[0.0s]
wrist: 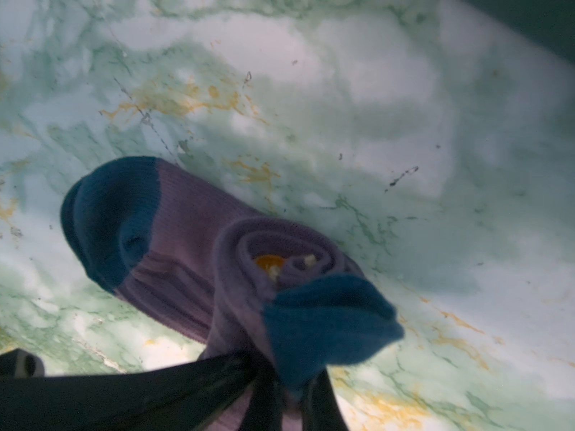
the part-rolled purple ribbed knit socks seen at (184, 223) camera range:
11.3 centimetres
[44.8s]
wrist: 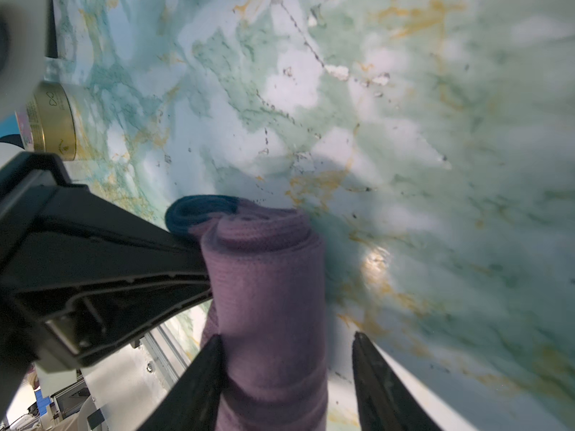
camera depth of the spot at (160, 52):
15.8 centimetres
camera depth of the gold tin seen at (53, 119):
28.9 centimetres
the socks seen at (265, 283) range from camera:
7.8 centimetres
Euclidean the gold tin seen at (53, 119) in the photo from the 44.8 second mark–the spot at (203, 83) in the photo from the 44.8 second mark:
28.4 centimetres
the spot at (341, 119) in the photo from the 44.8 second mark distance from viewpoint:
9.3 centimetres
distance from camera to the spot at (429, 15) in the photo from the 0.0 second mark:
8.3 centimetres
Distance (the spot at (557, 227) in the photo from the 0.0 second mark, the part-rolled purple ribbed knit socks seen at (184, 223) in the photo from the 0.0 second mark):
15.1 centimetres
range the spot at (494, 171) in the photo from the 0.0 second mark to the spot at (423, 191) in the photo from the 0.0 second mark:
2.5 centimetres
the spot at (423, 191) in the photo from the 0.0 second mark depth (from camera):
9.7 centimetres
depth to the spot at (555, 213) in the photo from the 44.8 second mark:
6.3 centimetres
